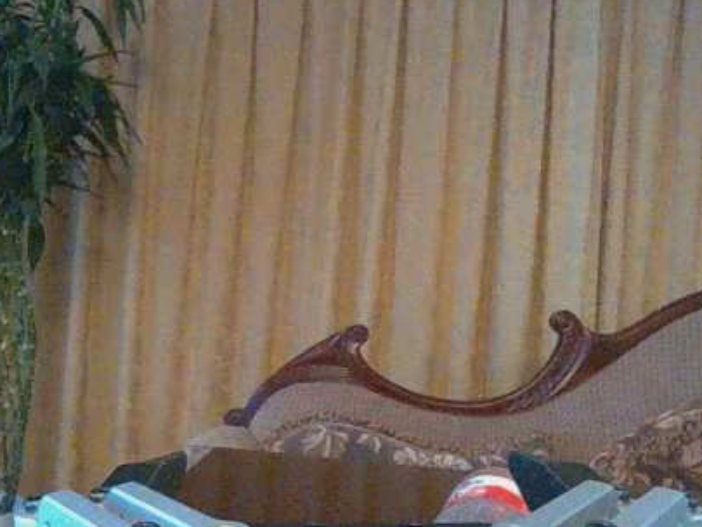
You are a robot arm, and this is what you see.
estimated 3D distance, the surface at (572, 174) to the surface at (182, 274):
4.6 feet
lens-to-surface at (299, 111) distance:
8.1 feet
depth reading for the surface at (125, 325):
8.0 feet
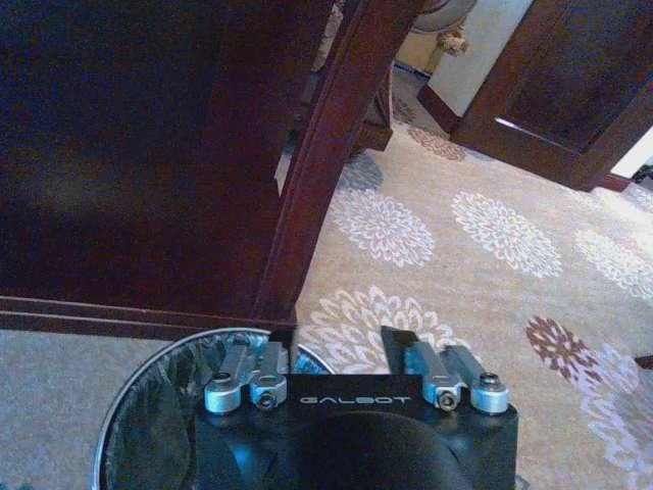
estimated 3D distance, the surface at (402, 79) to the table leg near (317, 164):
7.2 feet
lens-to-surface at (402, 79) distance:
8.1 feet
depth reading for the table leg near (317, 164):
1.7 feet
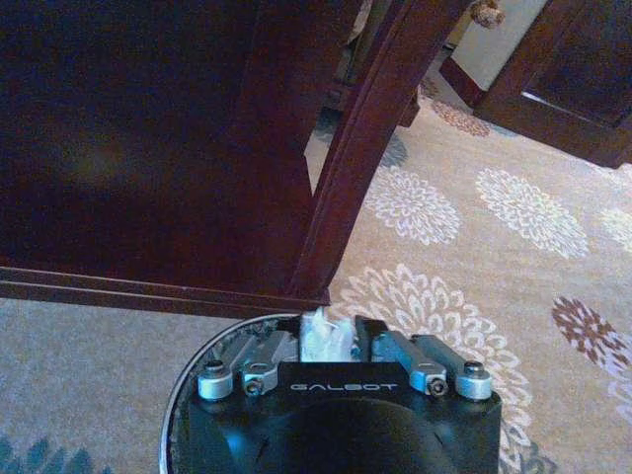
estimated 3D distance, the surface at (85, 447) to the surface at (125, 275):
0.8 feet
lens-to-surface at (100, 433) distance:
1.7 feet
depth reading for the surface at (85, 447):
1.6 feet
